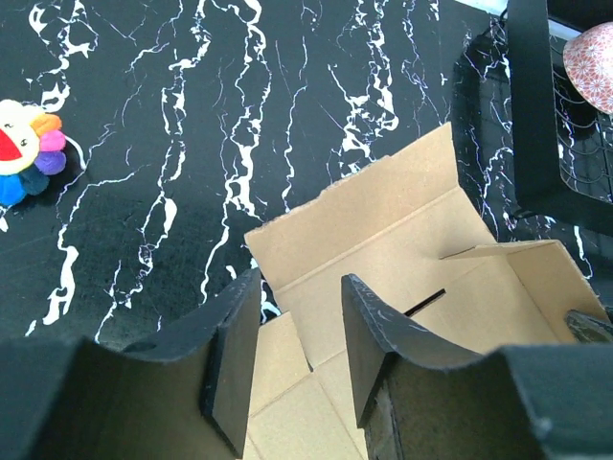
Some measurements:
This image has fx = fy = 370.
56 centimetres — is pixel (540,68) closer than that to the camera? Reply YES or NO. YES.
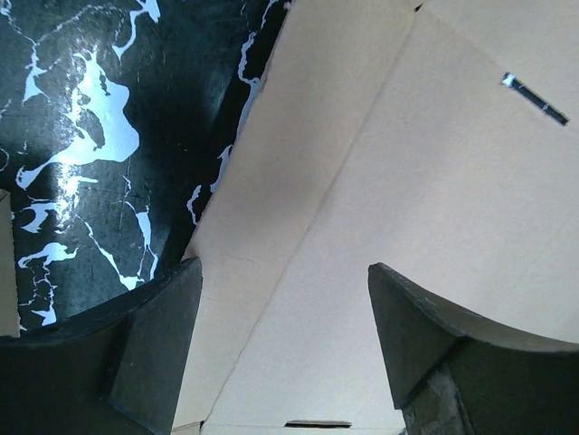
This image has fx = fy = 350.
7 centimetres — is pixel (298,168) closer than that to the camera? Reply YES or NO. NO.
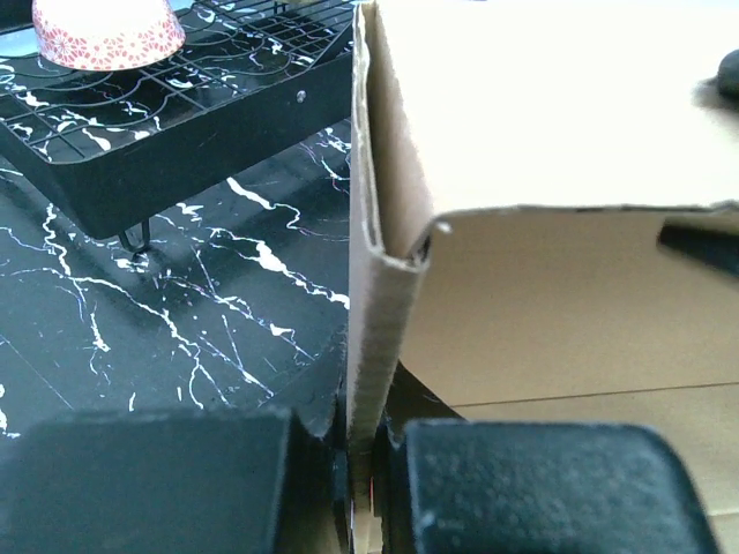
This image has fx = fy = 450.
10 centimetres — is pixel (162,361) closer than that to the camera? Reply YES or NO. NO.
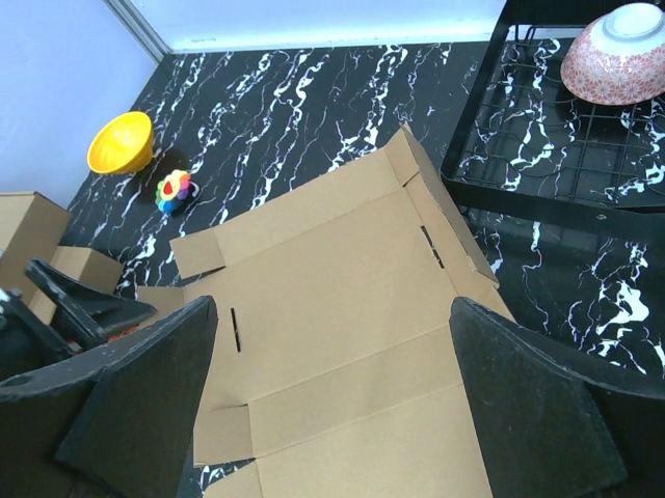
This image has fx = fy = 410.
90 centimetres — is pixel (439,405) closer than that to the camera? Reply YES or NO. YES.
